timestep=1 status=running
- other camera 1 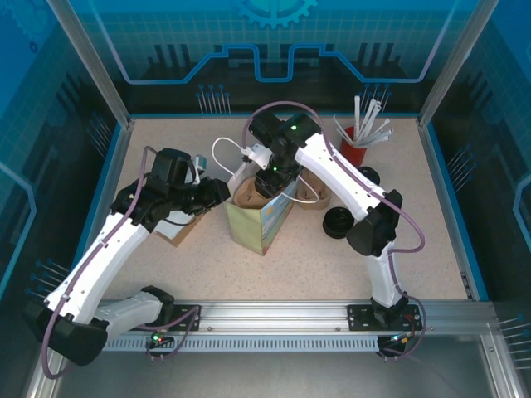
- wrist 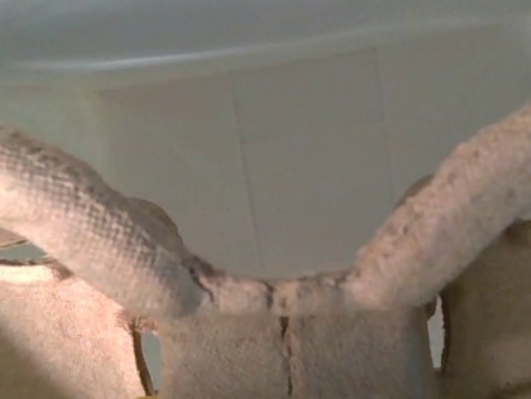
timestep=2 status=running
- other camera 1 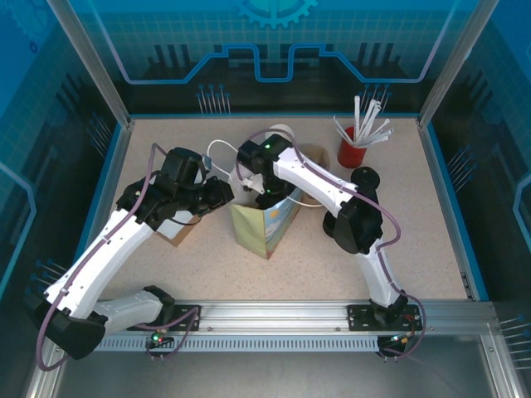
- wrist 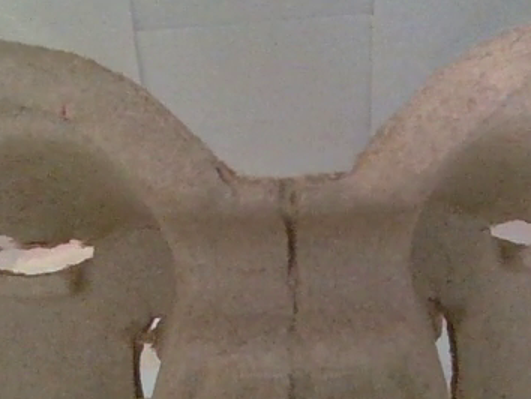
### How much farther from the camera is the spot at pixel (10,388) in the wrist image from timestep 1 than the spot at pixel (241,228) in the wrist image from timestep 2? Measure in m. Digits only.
0.04

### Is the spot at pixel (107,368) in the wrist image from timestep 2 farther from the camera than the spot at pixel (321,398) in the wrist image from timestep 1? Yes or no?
Yes.

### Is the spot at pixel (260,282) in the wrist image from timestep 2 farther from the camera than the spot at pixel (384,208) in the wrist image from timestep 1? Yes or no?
No.

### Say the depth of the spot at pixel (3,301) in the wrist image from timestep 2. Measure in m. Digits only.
0.10

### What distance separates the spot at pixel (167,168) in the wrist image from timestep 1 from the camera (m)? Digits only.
0.30

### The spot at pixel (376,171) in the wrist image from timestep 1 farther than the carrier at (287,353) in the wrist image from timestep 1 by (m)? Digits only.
0.22

